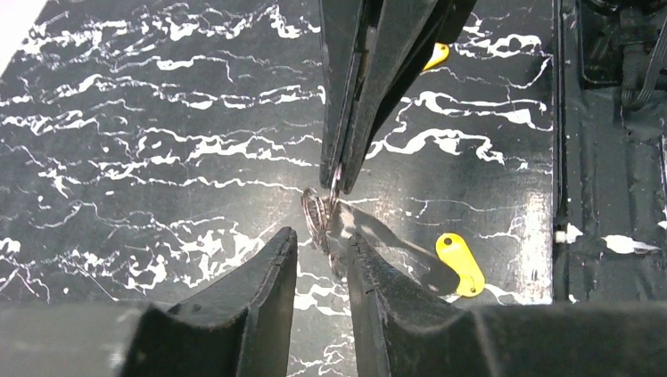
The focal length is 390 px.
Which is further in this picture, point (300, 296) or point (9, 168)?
point (9, 168)

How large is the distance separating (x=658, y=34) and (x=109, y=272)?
1.684 feet

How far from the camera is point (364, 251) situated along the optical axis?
0.375 feet

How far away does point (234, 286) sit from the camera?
0.287ft

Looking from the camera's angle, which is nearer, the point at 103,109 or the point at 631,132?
the point at 631,132

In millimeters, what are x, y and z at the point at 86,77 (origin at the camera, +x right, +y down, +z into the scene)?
(-318, -143, 488)

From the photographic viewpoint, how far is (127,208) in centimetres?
38.4

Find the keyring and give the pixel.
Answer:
(316, 214)

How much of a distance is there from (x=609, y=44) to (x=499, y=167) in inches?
5.59

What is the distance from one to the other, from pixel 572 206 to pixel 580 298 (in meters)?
0.067

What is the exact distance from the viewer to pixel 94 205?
1.299ft

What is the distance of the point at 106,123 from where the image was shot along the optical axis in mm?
444

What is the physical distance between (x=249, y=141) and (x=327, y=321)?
18.9cm

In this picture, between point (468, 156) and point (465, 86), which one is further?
point (465, 86)

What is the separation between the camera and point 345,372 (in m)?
0.274

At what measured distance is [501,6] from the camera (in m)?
0.371

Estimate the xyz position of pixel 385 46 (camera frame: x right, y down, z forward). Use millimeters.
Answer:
(16, -45, 122)

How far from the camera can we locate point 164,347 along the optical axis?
3.7cm
